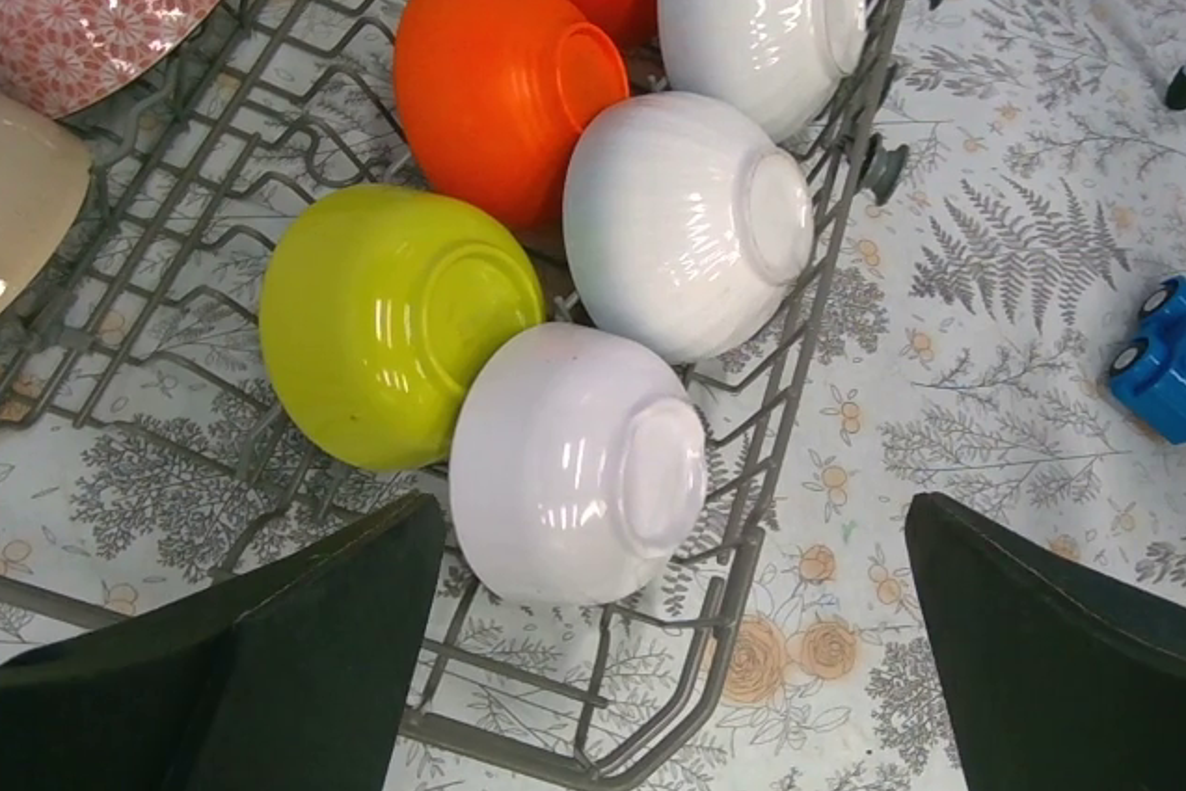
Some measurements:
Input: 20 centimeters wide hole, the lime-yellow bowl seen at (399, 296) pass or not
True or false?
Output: true
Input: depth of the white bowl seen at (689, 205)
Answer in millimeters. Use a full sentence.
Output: From the viewpoint of this photo, the white bowl seen at (689, 205) is 300 millimeters away.
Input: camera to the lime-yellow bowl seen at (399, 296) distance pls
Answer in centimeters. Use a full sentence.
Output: Along the camera's viewing axis, the lime-yellow bowl seen at (399, 296) is 26.9 centimeters out.
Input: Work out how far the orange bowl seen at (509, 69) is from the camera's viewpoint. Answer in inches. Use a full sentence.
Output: Along the camera's viewing axis, the orange bowl seen at (509, 69) is 12.0 inches out.
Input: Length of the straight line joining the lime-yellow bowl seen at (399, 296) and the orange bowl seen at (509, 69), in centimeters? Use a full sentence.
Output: A string stretched from the lime-yellow bowl seen at (399, 296) to the orange bowl seen at (509, 69) would measure 10.2 centimeters.
